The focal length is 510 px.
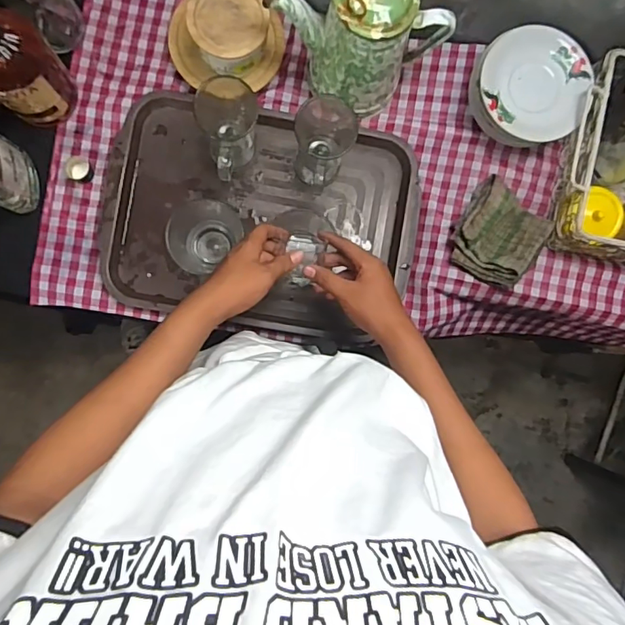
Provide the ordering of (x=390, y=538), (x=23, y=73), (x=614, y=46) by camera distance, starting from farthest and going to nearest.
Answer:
(x=614, y=46), (x=23, y=73), (x=390, y=538)

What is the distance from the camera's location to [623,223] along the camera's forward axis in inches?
27.21

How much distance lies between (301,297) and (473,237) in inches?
9.88

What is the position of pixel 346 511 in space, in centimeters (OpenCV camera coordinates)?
(1.8, 10.7, 27.1)

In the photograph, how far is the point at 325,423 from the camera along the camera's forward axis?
34.4 cm

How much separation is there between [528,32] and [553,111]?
0.106m

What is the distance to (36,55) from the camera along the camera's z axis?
61.6cm

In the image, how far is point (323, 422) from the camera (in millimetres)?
344

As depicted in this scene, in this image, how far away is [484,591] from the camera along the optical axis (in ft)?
0.813

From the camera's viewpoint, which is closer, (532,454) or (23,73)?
(23,73)

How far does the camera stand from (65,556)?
216 mm

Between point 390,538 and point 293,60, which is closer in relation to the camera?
point 390,538

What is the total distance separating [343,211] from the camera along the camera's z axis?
0.737 meters

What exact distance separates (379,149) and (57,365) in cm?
113.6

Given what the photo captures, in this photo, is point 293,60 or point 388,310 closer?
point 388,310

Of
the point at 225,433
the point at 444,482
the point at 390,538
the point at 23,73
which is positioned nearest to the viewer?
the point at 390,538

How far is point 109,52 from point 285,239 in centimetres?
40.9

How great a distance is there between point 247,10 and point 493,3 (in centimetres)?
32.5

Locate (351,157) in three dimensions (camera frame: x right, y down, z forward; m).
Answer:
(0.058, -0.232, 0.758)

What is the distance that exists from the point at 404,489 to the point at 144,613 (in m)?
0.167

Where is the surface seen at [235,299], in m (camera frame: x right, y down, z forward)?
(-0.079, -0.014, 0.522)

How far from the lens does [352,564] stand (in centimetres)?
23.9

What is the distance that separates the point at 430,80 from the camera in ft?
2.449
